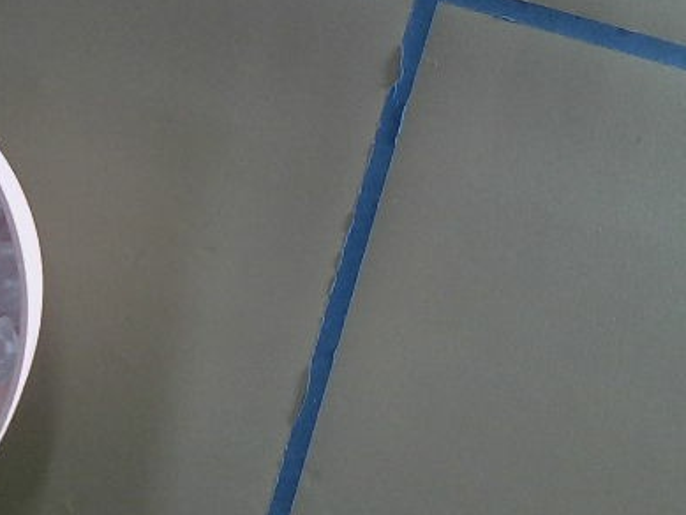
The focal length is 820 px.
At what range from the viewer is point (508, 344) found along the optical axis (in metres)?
0.381

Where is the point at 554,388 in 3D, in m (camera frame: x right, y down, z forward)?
(0.096, 0.060, 0.385)

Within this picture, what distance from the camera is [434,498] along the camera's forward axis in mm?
389

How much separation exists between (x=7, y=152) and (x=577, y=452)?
11.57 inches

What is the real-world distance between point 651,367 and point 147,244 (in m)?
0.237

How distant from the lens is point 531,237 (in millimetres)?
375

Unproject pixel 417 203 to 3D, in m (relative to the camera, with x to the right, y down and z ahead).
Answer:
(0.033, -0.024, 0.370)

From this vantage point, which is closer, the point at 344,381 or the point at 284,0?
the point at 284,0

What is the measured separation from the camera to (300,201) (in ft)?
1.205

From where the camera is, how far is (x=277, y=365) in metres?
0.377

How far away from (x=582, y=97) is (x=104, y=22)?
216 millimetres

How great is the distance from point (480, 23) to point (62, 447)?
27.1 centimetres

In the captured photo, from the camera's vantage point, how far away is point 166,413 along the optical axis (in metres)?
0.377

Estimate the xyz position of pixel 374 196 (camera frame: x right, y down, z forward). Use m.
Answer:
(0.014, -0.028, 0.369)

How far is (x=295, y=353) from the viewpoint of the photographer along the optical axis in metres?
0.376

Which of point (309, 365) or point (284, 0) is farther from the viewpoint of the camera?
point (309, 365)

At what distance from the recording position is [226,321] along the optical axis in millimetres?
373

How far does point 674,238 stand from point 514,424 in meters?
0.111

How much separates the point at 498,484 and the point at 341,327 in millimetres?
103

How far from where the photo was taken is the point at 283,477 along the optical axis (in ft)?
1.260
